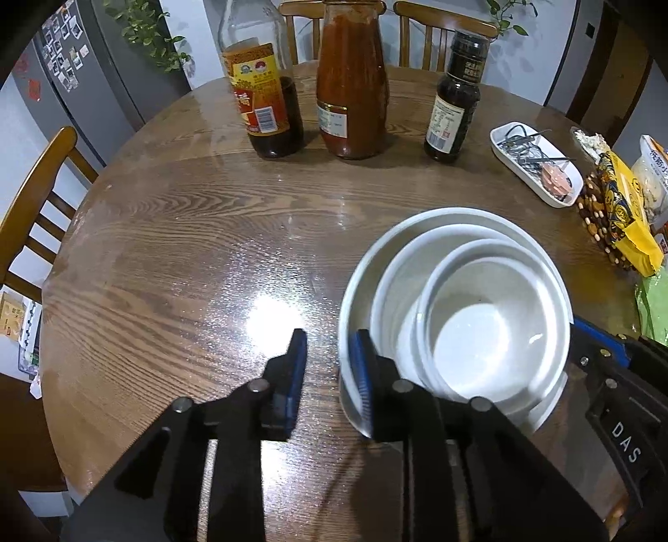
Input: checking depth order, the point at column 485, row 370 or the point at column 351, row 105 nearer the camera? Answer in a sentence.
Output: The closer one is the point at column 485, row 370.
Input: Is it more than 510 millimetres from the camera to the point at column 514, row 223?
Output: No.
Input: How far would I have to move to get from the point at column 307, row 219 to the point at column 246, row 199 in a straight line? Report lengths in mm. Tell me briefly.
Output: Straight line: 71 millimetres.
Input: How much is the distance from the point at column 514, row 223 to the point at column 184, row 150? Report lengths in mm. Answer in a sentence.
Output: I'd say 431 millimetres.
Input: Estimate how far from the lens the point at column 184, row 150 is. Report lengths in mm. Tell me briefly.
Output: About 293 millimetres from the camera.
